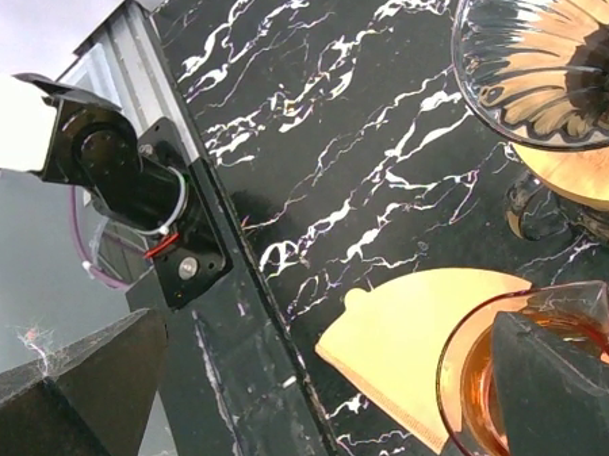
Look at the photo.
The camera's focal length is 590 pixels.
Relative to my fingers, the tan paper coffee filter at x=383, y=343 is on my right.
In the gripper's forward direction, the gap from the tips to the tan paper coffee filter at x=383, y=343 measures 124 mm.
